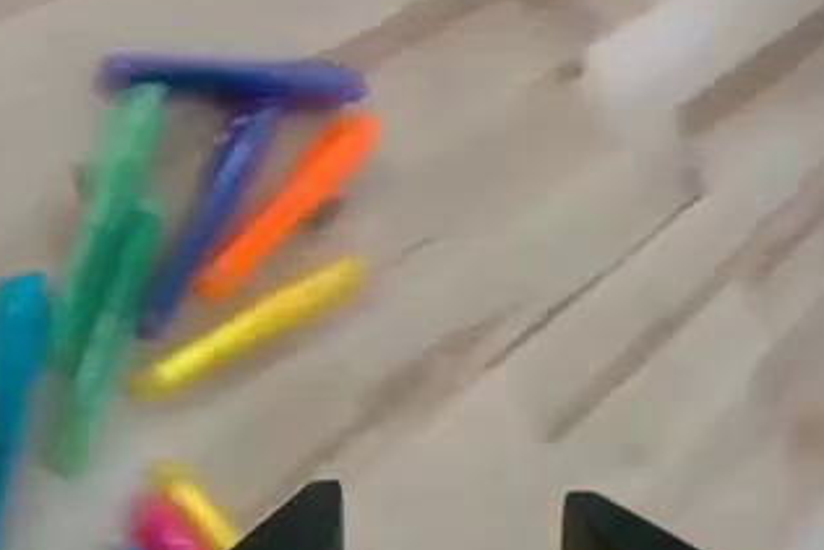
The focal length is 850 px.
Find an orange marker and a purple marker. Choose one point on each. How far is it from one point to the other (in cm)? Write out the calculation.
Orange marker: pixel (342, 144), depth: about 28.6 cm
Purple marker: pixel (285, 82), depth: about 27.6 cm
Difference across the image: about 2.6 cm
Depth difference = 28.6 - 27.6 = 1.0 cm
Straight-line distance = sqrt(difference across the image^2 + depth difference^2) = sqrt(2.6^2 + 1.0^2) = 2.8 cm
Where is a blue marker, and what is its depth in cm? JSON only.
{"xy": [19, 303], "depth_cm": 23.1}
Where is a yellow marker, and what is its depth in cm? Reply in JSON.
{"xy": [314, 293], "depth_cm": 27.9}
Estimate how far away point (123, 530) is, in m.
0.249
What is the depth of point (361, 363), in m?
0.296
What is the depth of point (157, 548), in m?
0.249
